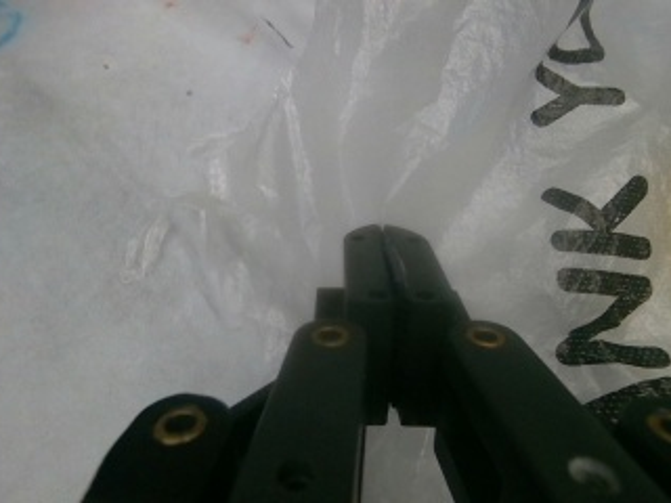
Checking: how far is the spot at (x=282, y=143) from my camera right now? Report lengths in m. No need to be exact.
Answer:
0.15
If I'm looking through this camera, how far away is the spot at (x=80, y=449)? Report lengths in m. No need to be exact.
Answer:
0.11
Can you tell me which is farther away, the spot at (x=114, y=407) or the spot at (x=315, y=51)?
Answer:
spot at (x=315, y=51)
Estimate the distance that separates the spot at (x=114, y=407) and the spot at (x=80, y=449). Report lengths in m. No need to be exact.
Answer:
0.01
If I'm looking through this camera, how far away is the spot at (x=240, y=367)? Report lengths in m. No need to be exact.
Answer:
0.11
